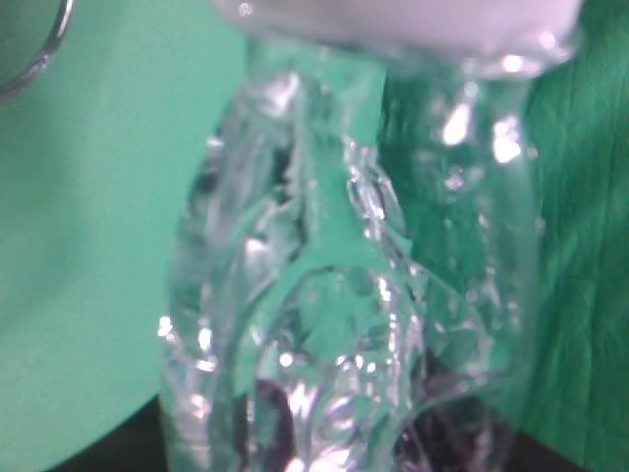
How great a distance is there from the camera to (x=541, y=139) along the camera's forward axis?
38.9 centimetres

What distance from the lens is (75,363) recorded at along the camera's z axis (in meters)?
0.190

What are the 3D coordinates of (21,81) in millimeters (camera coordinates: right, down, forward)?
(-102, -47, 168)

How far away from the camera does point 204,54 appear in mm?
243

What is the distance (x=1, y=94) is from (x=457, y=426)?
170mm

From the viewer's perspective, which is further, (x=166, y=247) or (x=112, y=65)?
(x=166, y=247)

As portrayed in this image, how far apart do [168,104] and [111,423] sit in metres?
0.142

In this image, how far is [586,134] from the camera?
14.84 inches

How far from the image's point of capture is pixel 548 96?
1.279 ft

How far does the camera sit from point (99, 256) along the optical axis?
196 millimetres

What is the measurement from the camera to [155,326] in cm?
22.3

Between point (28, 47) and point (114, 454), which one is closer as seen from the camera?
point (114, 454)

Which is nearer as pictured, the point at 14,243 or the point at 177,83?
the point at 14,243

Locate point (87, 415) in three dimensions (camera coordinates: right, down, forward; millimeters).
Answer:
(-92, 79, 196)

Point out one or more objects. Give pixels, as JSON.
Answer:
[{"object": "water bottle", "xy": [344, 296]}]

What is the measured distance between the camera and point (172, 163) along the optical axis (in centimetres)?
22.7

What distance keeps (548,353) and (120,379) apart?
0.303m

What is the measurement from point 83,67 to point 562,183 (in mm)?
344
